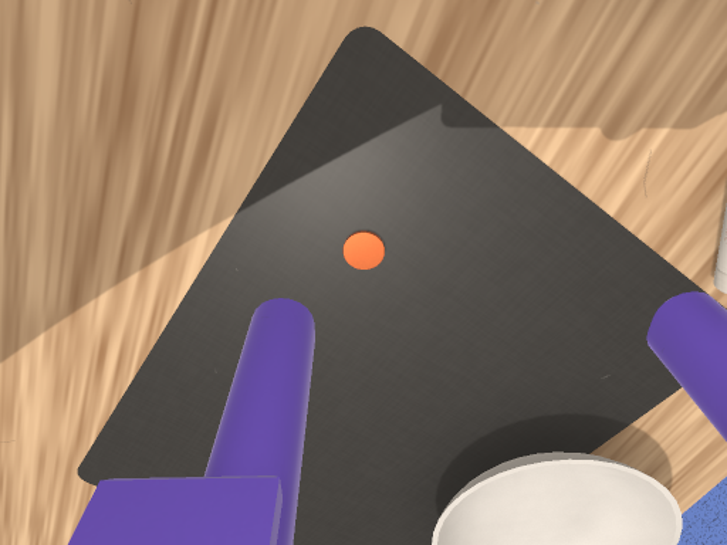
Q: Please give distance of the coin seen at (364, 250) from the bowl seen at (561, 505).
A: about 7.9 in
Q: If I drew a straight line from the point at (724, 20) to the point at (313, 92), how long would it be?
A: about 5.7 in
Q: Could you tell me how far apart the point at (175, 352) and the point at (398, 444) really are?
A: about 5.1 in
Q: What's the distance to the bowl seen at (561, 505) from the camera position?
A: about 11.1 in
Q: How far from the camera would you say the point at (724, 20) is?
A: about 6.5 in
Q: Looking at this photo, what's the depth of the coin seen at (364, 250)?
A: about 8.1 in
Q: i need the depth for the point at (589, 156)
A: about 7.4 in
